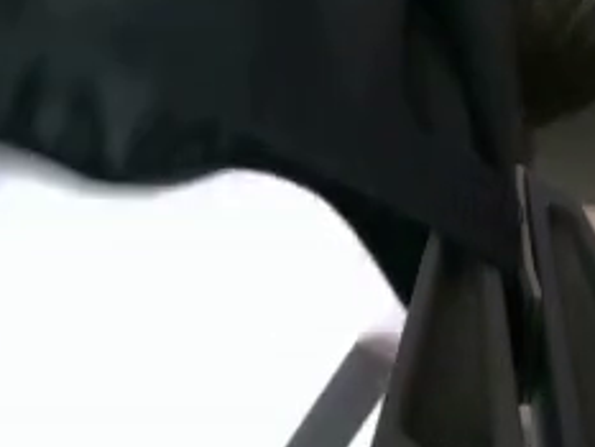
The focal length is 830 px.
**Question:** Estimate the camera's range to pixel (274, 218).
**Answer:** 31.0 inches

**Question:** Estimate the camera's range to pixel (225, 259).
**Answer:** 31.3 inches

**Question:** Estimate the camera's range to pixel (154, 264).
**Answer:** 30.8 inches

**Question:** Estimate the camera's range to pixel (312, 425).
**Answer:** 33.4 inches

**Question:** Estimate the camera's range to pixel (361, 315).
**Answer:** 33.4 inches

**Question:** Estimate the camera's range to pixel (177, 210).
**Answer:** 30.0 inches

